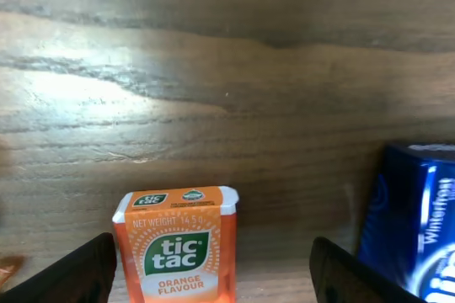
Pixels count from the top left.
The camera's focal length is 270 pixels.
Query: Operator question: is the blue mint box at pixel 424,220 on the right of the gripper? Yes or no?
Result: Yes
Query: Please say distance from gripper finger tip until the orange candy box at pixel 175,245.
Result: Estimated at 17 mm.
